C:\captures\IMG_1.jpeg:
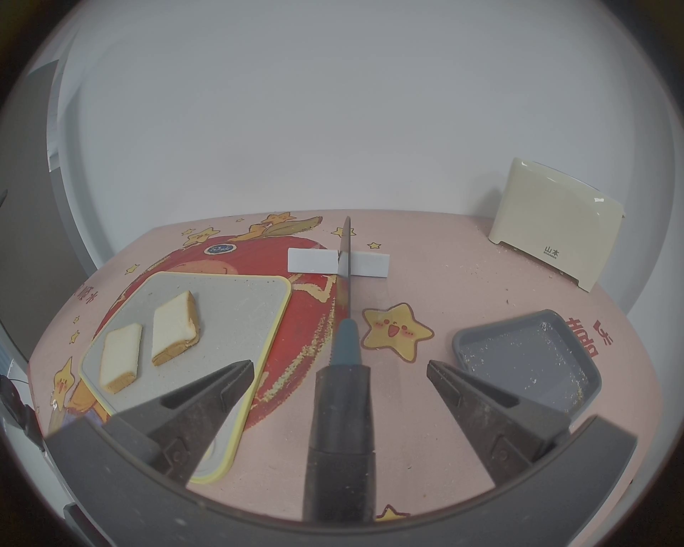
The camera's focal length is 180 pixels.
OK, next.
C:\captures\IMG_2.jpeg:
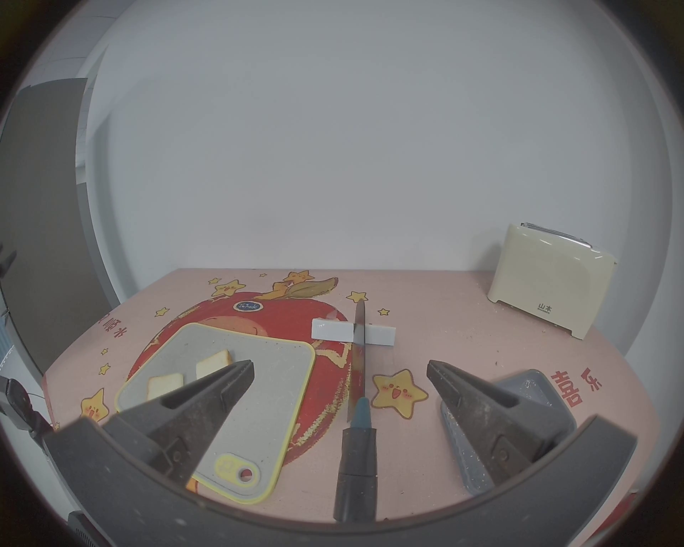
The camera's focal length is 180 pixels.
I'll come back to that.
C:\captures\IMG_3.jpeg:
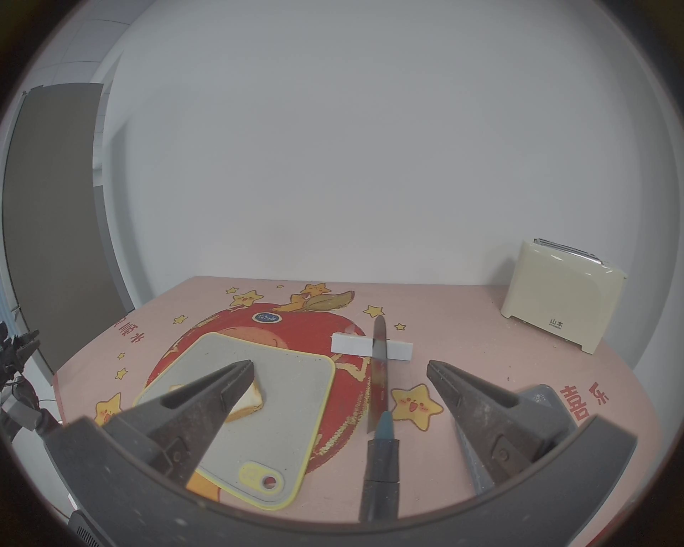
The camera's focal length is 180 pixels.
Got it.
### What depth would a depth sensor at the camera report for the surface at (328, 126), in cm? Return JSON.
{"result_cm": 36}

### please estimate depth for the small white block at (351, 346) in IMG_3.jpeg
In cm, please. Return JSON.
{"result_cm": 25}

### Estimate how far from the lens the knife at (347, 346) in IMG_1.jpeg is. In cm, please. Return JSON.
{"result_cm": 8}

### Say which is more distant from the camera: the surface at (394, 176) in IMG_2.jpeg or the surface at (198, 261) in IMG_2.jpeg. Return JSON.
{"result": "surface at (198, 261) in IMG_2.jpeg"}

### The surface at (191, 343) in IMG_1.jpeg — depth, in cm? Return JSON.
{"result_cm": 13}

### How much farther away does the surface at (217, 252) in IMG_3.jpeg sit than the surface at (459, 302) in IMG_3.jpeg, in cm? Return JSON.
{"result_cm": 15}

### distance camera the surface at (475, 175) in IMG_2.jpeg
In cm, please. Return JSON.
{"result_cm": 35}

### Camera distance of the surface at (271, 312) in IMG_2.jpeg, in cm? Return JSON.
{"result_cm": 32}

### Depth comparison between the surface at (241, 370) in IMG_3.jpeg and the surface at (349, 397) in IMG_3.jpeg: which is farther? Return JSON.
{"result": "surface at (349, 397) in IMG_3.jpeg"}

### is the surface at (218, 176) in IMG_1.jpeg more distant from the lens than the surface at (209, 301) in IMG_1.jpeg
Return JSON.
{"result": true}

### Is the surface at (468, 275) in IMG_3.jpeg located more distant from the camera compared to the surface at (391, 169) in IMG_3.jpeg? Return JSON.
{"result": true}

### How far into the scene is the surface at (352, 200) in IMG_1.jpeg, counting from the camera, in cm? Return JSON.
{"result_cm": 40}

